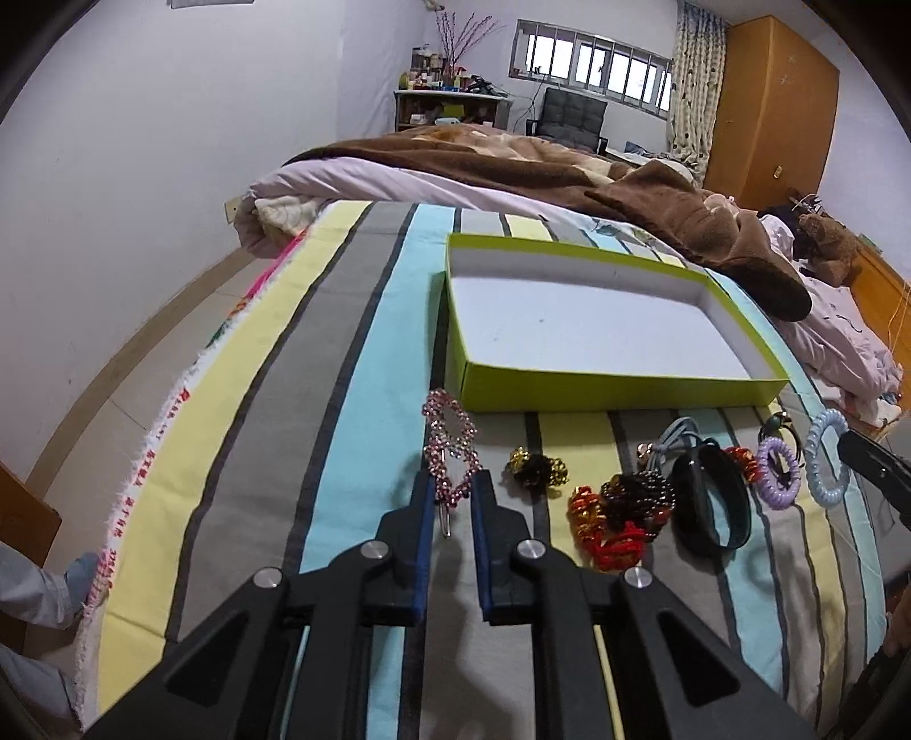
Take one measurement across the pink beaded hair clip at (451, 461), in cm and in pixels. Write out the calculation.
True size ≈ 2.0 cm
Edge pixels: (428, 464), (478, 459)
Apparent size = √((478 − 428)² + (464 − 459)²) = 50 px
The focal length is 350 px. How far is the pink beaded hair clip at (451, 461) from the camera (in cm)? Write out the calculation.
Distance = focal length × true size ÷ apparent size = 350 × 2.0 ÷ 50 = 14.0 cm
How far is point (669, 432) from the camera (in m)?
0.161
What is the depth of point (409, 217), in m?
0.339
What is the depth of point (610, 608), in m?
0.061
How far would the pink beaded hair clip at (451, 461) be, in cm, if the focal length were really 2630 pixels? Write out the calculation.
Distance = focal length × true size ÷ apparent size = 2630 × 2.0 ÷ 50 = 105.2 cm
